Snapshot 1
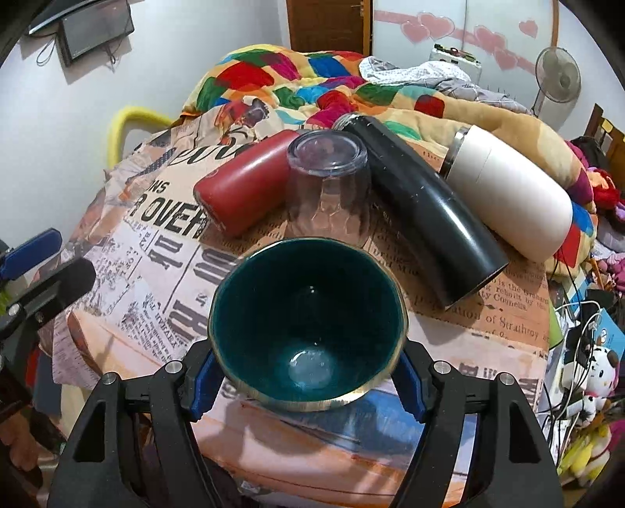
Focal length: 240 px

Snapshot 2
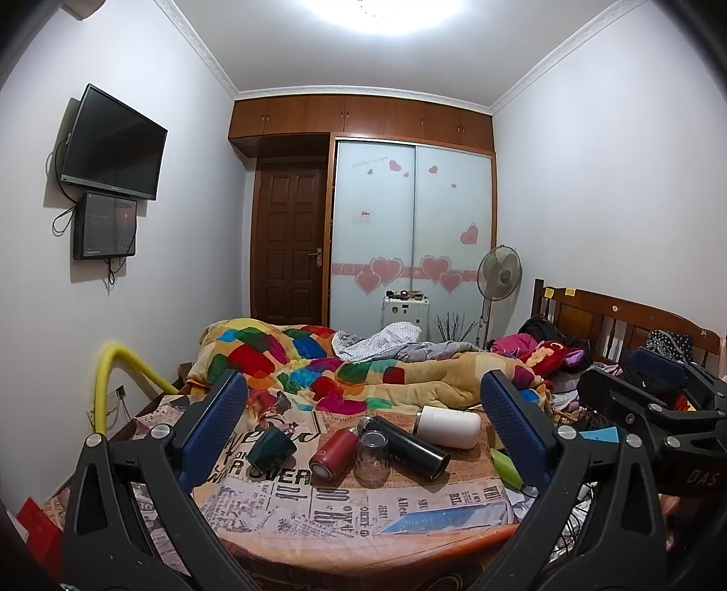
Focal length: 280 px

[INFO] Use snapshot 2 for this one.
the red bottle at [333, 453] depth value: 45.0 centimetres
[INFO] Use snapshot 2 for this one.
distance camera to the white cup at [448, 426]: 51.4 centimetres
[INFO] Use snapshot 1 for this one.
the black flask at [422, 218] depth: 15.0 centimetres
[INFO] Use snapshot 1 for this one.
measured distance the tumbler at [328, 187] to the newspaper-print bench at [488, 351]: 17.7 centimetres
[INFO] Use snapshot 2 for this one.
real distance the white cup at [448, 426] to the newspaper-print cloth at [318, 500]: 29.7 centimetres
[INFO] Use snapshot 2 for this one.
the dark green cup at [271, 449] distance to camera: 45.0 centimetres
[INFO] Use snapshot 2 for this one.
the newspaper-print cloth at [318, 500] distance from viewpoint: 38.6 centimetres
